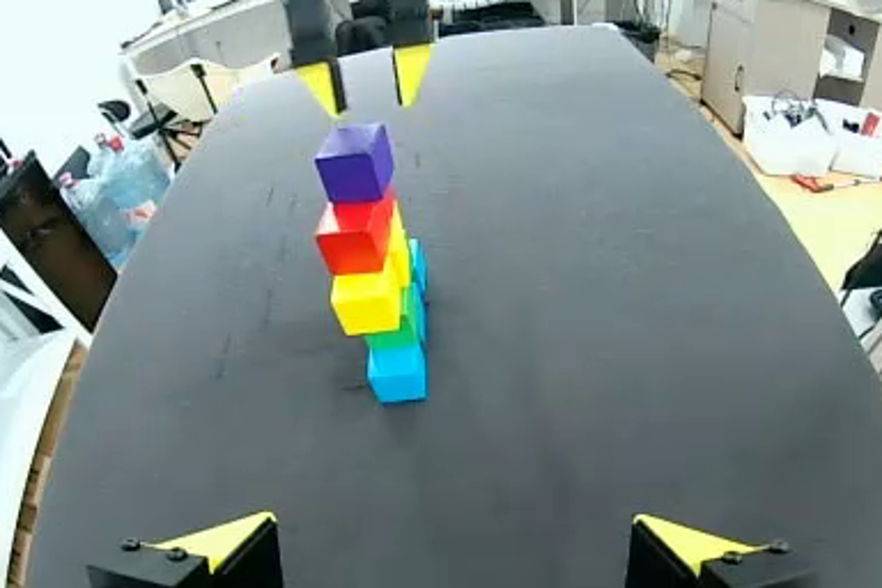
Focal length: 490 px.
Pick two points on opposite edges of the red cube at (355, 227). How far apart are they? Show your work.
Physical size: about 3.7 cm
Endpoints: (353, 203), (359, 272)
Size in the image = sqrt((359 - 353)^2 + (272 - 203)^2) = 69 px
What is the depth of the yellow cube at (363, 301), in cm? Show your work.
Physical size: about 3.7 cm
Endpoints: (335, 310), (401, 290)
Size in the image = sqrt((401 - 335)^2 + (310 - 290)^2) = 69 px
Distance from the camera = focal length * physical size / size in the image = 490 * 3.7 / 69 = 26.3 cm
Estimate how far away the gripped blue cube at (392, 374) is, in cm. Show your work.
Physical size: about 3.4 cm
Endpoints: (368, 374), (426, 374)
Size in the image = 426 - 368 = 58 px
Distance from the camera = focal length * physical size / size in the image = 490 * 3.4 / 58 = 28.7 cm
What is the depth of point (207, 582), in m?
0.075
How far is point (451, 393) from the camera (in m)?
0.310
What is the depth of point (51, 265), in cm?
135.8
